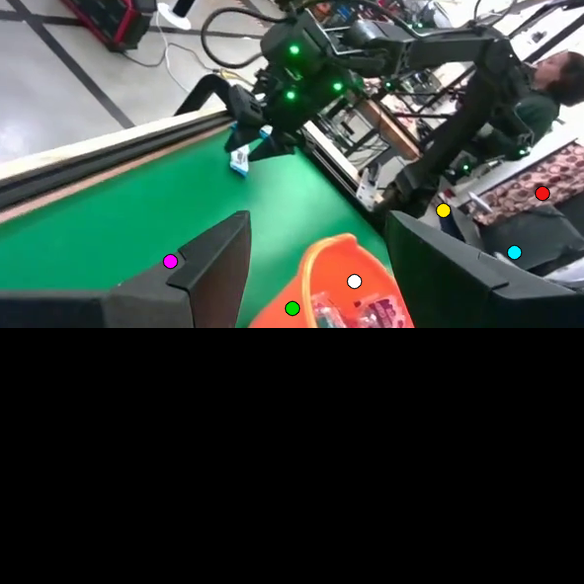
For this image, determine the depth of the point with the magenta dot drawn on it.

0.07 m

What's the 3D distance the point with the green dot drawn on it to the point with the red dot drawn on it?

4.52 m

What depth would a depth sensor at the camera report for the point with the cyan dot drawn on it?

2.34 m

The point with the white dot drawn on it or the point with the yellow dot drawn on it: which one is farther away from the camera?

the point with the yellow dot drawn on it

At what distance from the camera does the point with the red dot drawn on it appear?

3.69 m

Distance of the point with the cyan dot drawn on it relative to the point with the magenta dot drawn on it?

2.90 m

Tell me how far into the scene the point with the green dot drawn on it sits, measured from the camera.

0.25 m

